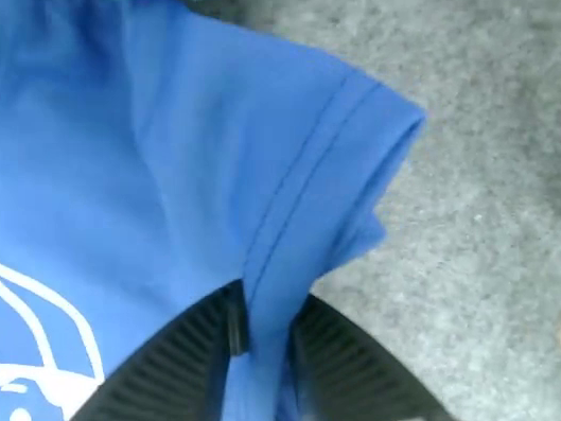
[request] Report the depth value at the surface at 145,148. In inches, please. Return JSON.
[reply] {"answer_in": 6}
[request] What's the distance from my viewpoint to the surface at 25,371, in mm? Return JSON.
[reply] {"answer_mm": 204}
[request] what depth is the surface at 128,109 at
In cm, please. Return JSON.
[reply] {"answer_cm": 16}
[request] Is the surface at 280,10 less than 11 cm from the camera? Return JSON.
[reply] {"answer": false}
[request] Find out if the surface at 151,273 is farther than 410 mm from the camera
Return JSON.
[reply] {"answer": false}
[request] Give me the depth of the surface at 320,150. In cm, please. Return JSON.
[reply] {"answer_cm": 11}
